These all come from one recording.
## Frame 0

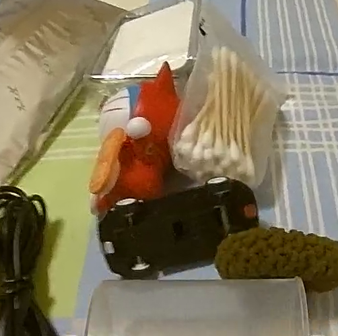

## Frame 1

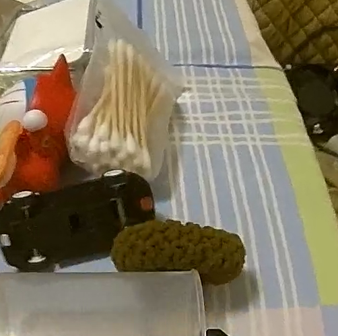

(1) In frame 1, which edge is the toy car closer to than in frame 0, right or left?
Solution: left
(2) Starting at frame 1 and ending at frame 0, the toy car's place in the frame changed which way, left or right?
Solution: right
